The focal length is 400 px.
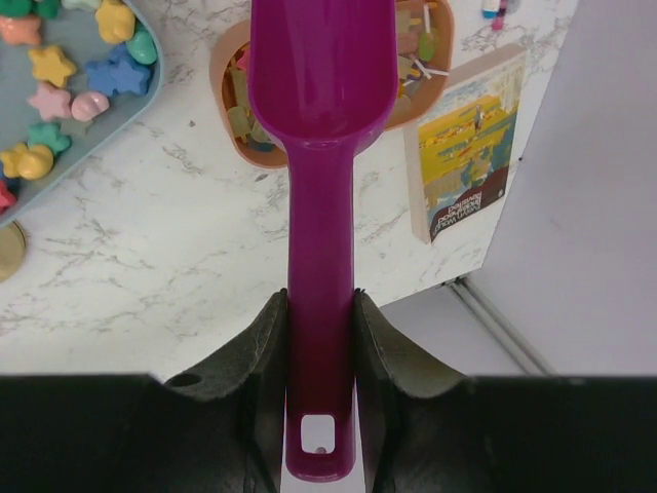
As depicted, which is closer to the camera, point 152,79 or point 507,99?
point 152,79

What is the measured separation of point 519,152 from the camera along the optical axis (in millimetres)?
513

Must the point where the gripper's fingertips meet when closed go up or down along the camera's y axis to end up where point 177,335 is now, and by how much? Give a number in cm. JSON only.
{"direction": "down", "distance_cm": 8.0}

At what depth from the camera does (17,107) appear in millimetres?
253

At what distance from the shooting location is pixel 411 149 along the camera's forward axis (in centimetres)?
41.4

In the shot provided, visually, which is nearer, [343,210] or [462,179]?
[343,210]

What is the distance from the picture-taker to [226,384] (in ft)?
0.23

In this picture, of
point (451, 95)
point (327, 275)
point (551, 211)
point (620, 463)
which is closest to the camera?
point (620, 463)

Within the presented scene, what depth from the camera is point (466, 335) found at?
64.8 cm

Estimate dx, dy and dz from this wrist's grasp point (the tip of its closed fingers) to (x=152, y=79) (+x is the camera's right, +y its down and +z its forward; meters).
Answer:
(-0.109, -0.128, 0.105)

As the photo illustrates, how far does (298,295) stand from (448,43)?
0.28m

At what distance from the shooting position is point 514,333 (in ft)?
2.05

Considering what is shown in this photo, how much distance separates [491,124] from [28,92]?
402 mm

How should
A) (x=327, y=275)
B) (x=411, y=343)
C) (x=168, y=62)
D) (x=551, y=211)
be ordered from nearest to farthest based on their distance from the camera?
(x=411, y=343) < (x=327, y=275) < (x=168, y=62) < (x=551, y=211)

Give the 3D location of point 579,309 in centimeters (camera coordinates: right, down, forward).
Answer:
(32.1, 7.9, 50.5)

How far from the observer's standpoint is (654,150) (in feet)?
1.23

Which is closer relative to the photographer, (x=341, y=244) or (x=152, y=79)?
(x=341, y=244)

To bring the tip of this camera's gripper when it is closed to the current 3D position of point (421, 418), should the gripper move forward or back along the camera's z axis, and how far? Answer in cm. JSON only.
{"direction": "back", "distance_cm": 10.2}

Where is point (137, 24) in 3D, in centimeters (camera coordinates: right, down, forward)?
(-11.0, -13.0, 23.0)

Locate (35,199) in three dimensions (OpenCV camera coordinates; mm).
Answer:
(-190, -31, 259)

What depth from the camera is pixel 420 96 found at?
0.35 m

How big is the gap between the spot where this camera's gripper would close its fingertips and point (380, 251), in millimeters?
380

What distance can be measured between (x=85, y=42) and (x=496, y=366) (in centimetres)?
62.5

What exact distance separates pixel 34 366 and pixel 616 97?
641mm

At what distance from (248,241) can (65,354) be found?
0.22 meters

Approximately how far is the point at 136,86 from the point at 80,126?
0.172 ft

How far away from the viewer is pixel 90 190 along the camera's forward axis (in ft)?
1.03
